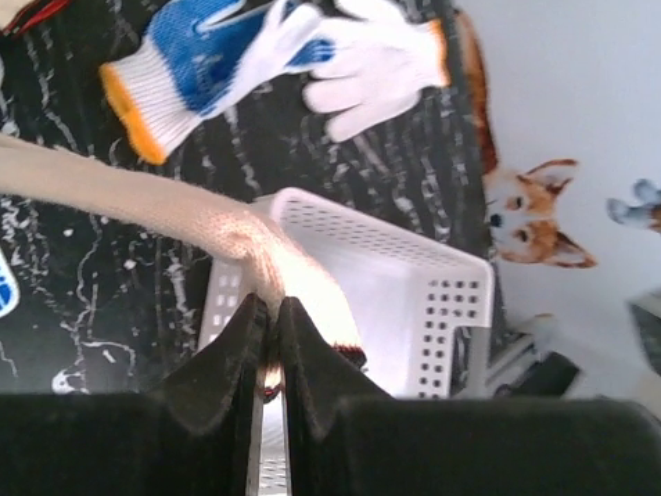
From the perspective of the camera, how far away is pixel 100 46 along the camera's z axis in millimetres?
360

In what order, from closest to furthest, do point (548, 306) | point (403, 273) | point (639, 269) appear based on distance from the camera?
point (403, 273) < point (639, 269) < point (548, 306)

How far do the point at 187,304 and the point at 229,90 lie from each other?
164 mm

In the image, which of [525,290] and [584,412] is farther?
[525,290]

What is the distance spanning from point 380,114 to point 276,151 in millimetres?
147

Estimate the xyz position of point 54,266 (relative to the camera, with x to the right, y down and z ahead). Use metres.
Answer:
(-0.179, 0.012, 0.336)

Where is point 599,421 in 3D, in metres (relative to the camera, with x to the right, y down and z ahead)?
(0.017, 0.011, 0.035)

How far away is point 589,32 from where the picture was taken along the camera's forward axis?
0.67 m

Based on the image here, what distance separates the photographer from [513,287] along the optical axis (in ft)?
2.68

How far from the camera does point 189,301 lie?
0.41 metres

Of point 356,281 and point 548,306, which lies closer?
point 356,281

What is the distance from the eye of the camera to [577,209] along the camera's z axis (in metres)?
0.73

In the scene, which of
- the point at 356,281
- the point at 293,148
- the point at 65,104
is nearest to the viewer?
the point at 65,104

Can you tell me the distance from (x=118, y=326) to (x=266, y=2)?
1.000 feet

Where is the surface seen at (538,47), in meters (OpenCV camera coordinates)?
(0.263, -0.255, 0.712)

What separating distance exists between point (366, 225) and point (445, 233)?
24.6 cm

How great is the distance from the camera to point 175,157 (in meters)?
0.40

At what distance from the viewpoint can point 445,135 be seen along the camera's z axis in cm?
66.7

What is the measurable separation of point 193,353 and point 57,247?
131mm

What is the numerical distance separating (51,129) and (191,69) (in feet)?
0.39

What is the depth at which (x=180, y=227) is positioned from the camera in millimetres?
136

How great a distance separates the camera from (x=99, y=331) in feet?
1.17

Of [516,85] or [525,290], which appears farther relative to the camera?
[525,290]
